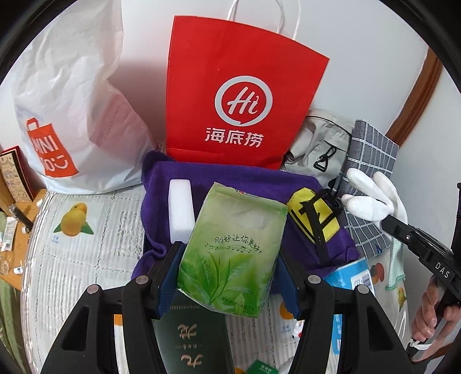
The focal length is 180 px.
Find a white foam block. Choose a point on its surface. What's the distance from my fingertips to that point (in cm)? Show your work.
Where the fingertips would meet: pixel (227, 246), depth ≈ 13.1 cm
White foam block: pixel (181, 217), depth ≈ 21.3 cm
Ahead = object depth - fingertip depth = 21.3 - 13.1 = 8.2 cm
Right of the fingertips ≈ -5.6 cm
Down from the fingertips ≈ -1.3 cm
Distance = sqrt(ahead^2 + right^2 + down^2) = sqrt(8.2^2 + (-5.6)^2 + (-1.3)^2) = 10.0 cm
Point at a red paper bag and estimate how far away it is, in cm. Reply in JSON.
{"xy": [242, 85], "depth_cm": 20.6}
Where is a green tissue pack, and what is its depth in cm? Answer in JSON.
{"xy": [228, 263], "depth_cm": 9.4}
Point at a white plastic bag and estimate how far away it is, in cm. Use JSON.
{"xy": [85, 139], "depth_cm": 14.4}
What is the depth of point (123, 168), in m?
0.236
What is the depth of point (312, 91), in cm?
21.6
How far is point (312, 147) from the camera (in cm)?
33.0
